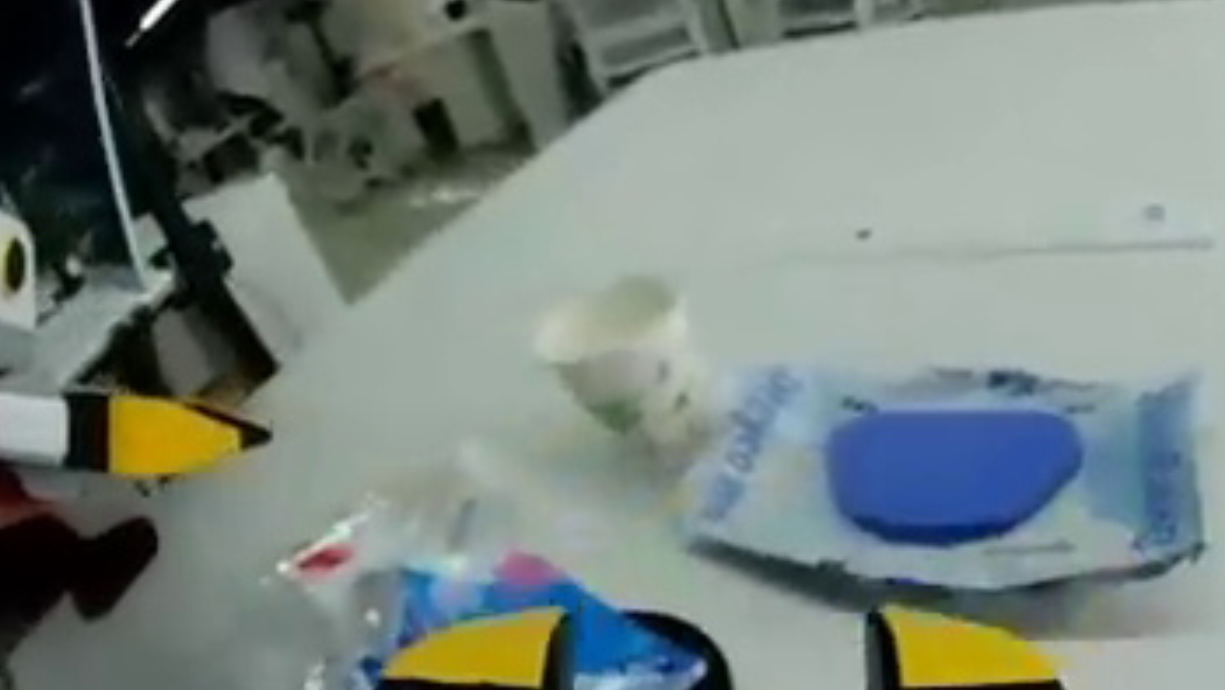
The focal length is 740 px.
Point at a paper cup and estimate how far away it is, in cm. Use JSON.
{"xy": [628, 366], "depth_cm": 32.3}
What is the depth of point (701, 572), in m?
0.298
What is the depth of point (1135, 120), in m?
0.511
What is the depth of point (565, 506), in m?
0.360
